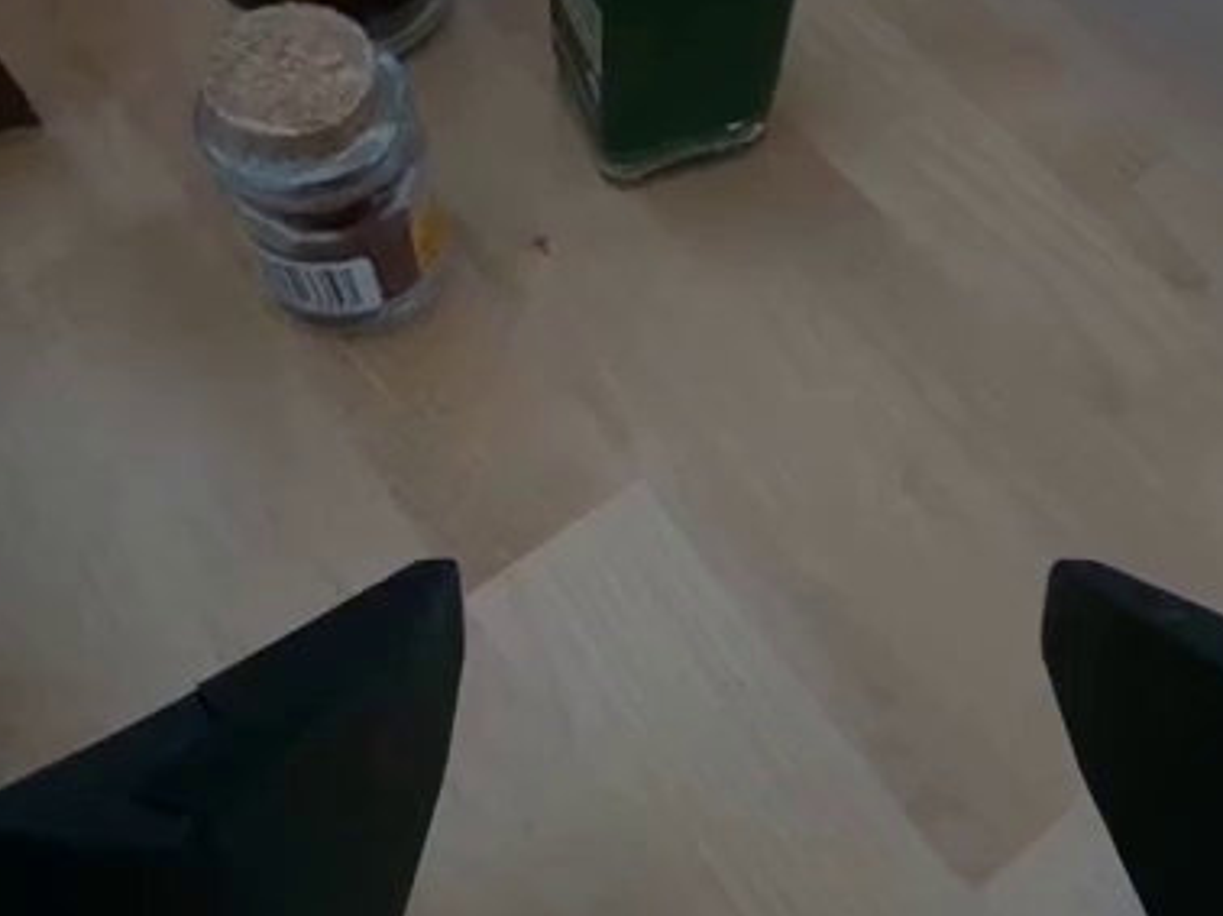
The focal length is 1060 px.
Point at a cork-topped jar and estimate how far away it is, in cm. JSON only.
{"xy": [305, 105], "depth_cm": 18.3}
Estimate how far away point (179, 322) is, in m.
0.231
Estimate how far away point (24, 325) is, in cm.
22.9
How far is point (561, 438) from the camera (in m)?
0.224
